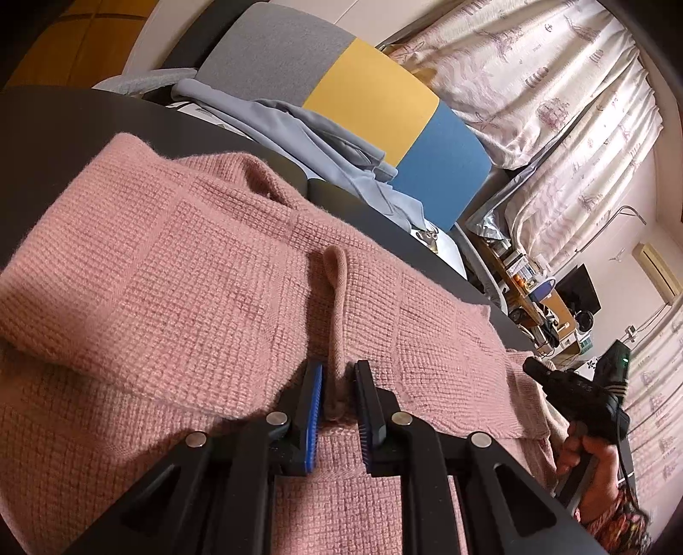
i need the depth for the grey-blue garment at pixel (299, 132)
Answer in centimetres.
55.9 centimetres.
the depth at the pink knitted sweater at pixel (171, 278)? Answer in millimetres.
101 millimetres.
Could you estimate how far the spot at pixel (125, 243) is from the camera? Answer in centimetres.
9.1 centimetres.
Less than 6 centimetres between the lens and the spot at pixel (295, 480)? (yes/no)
No.
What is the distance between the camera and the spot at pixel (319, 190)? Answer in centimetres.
30.6 centimetres.
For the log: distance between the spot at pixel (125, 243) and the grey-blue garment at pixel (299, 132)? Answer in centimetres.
60.7 centimetres.
